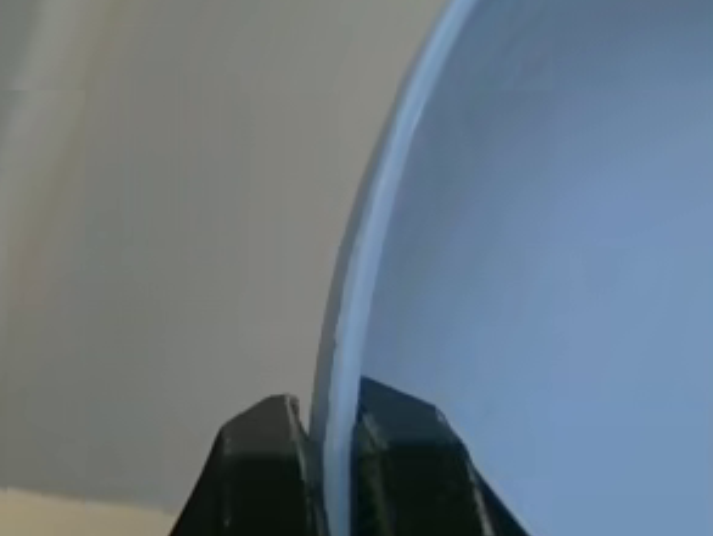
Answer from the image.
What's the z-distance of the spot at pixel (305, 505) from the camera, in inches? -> 2.8 inches
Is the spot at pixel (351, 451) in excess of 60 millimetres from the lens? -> yes
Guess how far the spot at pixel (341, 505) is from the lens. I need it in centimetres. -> 7.8 centimetres
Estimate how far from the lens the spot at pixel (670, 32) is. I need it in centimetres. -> 13.9 centimetres
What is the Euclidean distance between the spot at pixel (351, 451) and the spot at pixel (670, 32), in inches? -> 3.4 inches
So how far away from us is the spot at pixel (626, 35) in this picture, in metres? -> 0.133 metres
